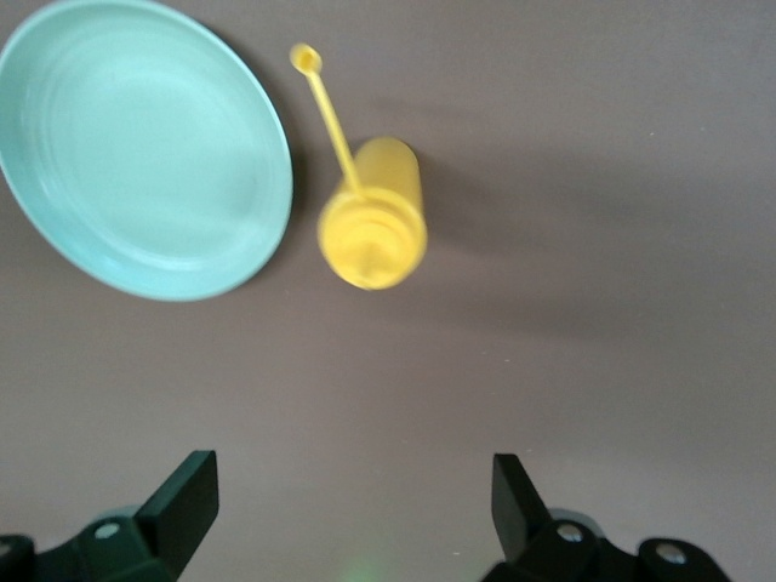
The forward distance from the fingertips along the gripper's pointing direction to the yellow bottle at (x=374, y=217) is 1.7 in.
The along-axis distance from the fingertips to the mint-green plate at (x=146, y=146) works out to 7.2 in.
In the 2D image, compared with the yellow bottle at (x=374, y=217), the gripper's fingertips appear lower.
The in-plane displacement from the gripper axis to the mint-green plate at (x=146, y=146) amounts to 6.3 in to the left and 5.6 in up.
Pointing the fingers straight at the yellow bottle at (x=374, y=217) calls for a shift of 0.2 in to the right and 3.4 in up.
